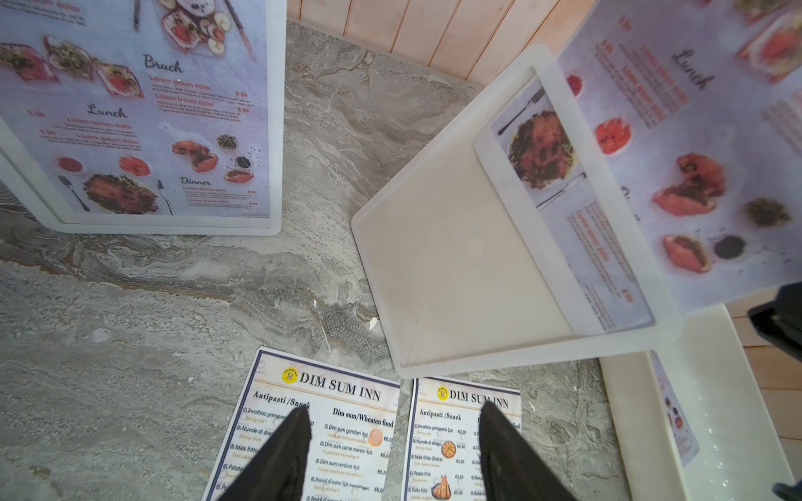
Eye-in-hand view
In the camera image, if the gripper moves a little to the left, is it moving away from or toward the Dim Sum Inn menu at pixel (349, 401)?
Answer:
Toward
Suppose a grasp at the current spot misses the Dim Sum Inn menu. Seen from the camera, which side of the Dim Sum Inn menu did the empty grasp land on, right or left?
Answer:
Right
